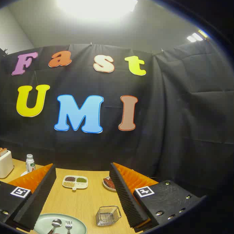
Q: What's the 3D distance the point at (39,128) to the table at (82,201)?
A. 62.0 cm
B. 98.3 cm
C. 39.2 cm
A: A.
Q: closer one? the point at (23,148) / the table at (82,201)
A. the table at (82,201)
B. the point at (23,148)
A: A.
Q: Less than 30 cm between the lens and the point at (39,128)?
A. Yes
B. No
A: B.
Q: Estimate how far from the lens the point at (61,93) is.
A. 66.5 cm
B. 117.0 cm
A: A.
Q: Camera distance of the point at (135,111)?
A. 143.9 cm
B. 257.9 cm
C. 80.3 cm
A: C.
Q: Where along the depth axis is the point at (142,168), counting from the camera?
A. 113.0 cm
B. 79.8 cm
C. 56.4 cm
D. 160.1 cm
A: B.
